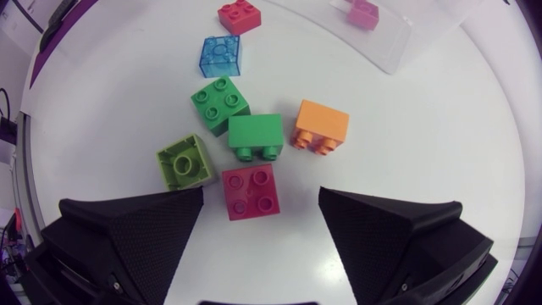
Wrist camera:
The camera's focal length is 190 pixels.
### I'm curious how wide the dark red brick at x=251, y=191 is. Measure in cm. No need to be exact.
Close to 3 cm.

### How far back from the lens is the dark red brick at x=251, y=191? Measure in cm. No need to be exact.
It's about 11 cm away.

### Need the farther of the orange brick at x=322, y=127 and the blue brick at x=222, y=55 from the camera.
The blue brick.

